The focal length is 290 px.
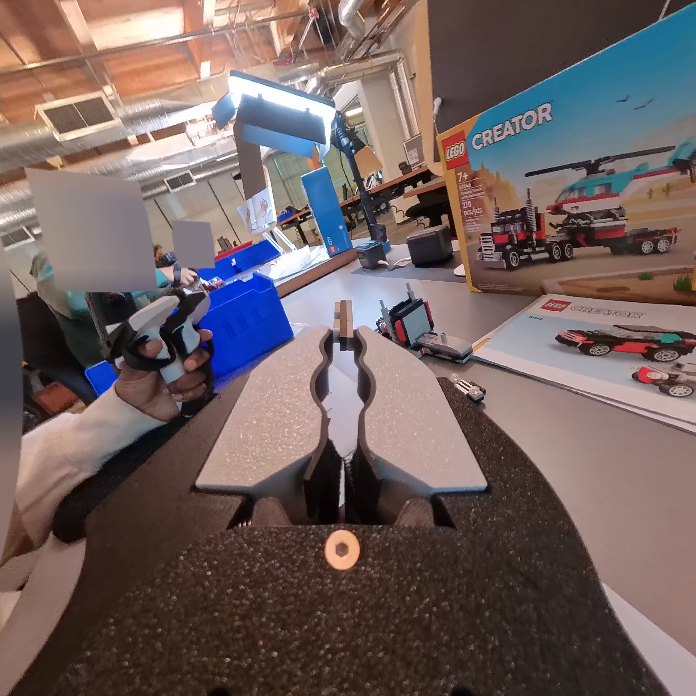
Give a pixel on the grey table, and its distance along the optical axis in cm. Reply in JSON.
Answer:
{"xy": [564, 471], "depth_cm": 16.3}

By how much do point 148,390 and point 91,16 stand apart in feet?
16.249

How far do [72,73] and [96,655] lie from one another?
548.0 cm

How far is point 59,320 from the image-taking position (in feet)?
3.287

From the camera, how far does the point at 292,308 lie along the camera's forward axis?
2.204ft

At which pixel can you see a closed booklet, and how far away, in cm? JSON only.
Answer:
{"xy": [602, 339], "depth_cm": 23.5}

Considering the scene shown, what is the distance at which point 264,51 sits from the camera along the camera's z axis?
414.4 centimetres

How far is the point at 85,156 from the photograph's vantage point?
4499mm

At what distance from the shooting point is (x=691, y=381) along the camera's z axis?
0.177 m

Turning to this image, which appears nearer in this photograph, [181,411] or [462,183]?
[462,183]

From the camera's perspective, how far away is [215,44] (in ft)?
12.414

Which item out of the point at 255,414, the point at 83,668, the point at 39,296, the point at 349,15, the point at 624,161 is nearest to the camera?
the point at 83,668

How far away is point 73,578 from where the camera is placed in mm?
229

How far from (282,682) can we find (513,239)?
0.372 meters

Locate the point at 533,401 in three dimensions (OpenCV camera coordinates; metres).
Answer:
(0.133, 0.038, 0.210)

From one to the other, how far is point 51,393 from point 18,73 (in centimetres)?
346.4

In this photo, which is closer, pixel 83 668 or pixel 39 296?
pixel 83 668

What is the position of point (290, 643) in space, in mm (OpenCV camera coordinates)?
(-8, 41, 40)

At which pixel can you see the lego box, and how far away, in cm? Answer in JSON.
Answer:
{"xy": [583, 188], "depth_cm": 24.5}

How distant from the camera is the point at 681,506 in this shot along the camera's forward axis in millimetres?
132
